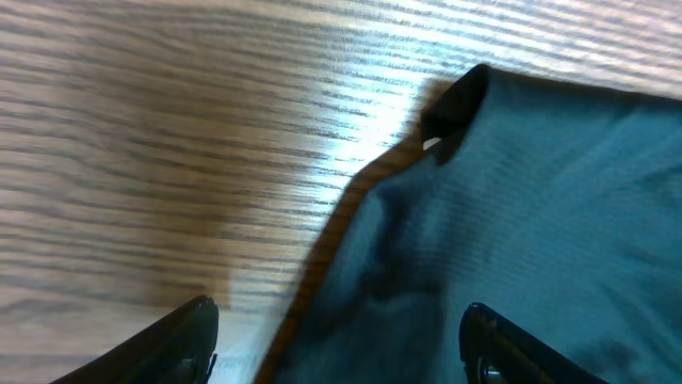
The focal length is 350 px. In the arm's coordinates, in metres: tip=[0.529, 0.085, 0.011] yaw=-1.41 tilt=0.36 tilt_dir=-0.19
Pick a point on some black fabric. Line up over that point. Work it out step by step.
Black fabric: pixel (526, 224)
Where the gripper would land: (333, 295)
Gap right in the picture ≈ 0.064 m
Gap up in the picture ≈ 0.022 m
Picture right, in the arm's axes = (cos(yaw), sin(yaw)) = (cos(-1.41), sin(-1.41)) = (0.160, -0.987)
Picture up, in the arm's axes = (-sin(yaw), cos(yaw)) = (0.987, 0.160)
Move = gap right × picture right + gap up × picture up = 0.064 × (0.160, -0.987) + 0.022 × (0.987, 0.160) = (0.032, -0.060) m
Goal = tip + move = (0.529, 0.085) + (0.032, -0.060) = (0.561, 0.025) m
Distance to move = √(0.032² + (-0.060)²) = 0.068 m
Already lined up (within 0.02 m)? 0.068 ≥ 0.02, so no
